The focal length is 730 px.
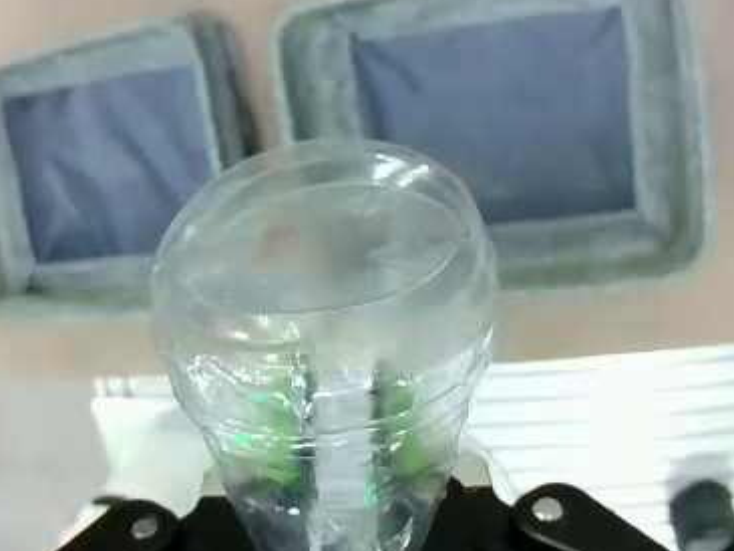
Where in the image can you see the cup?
(322, 272)

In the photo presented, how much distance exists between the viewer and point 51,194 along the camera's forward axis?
0.636 m

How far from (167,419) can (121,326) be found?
8.78 inches

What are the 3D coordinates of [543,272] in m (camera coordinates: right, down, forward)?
(0.133, -0.001, 0.545)

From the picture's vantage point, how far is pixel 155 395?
86.1 cm

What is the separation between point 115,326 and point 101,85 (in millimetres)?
228

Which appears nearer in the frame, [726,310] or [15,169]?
[726,310]

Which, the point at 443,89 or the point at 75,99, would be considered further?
the point at 75,99

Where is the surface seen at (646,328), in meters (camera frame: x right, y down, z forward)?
(0.231, 0.046, 0.578)

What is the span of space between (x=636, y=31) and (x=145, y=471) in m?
0.649

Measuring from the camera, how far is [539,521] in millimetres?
98

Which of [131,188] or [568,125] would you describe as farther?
[131,188]

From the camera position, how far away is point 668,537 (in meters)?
0.796

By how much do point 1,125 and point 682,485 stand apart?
818 millimetres

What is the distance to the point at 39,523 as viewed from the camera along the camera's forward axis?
2.075 metres

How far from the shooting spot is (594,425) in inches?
30.26

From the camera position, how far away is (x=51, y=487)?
2.005 metres

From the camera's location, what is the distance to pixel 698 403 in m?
0.739
